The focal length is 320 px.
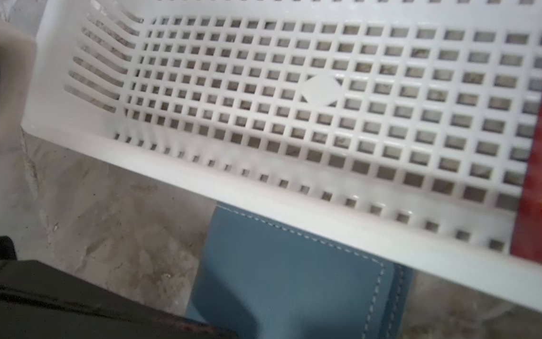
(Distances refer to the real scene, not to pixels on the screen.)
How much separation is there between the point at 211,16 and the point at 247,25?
22 mm

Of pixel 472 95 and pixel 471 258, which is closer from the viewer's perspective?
pixel 471 258

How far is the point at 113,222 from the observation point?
0.558 ft

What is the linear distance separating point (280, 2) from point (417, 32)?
63 mm

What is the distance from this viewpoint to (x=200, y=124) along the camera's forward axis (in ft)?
0.52

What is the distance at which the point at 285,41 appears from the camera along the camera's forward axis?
0.15m

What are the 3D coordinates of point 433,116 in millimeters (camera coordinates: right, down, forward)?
(59, -17, 120)

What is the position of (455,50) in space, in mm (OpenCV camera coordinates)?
(66, -39, 120)

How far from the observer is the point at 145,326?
95 millimetres

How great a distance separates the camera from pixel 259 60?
0.16 meters

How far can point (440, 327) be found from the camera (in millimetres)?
103

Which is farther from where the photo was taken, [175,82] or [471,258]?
[175,82]

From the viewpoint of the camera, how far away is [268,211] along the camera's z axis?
9.1 centimetres

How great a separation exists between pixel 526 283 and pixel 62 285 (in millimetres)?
124

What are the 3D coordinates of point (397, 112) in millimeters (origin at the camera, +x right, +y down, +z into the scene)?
(48, -20, 125)

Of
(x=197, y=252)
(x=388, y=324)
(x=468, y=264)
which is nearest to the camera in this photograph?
(x=468, y=264)

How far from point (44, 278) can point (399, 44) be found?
14.7 cm

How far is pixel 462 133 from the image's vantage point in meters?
0.11

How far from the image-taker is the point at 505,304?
9.8 centimetres

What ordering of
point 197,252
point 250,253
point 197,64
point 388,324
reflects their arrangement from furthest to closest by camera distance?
point 197,64 > point 197,252 > point 250,253 > point 388,324

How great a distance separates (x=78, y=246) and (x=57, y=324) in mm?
107

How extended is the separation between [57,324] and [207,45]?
0.429 feet

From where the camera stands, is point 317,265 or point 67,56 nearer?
point 317,265
